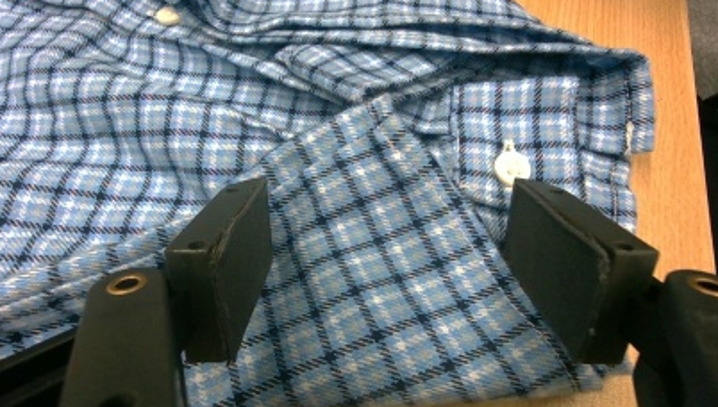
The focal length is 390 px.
depth reading for the shirt at (x=113, y=125) (cm): 11.8
range to the surface at (x=608, y=193) (cm): 11.4
the surface at (x=622, y=116) z-depth (cm): 12.5
the shirt at (x=113, y=125) → the surface at (x=608, y=388) length (cm): 15.0
camera depth of the surface at (x=604, y=311) (cm): 6.5
more distant of the surface at (x=220, y=366) / the surface at (x=40, y=33): surface at (x=40, y=33)
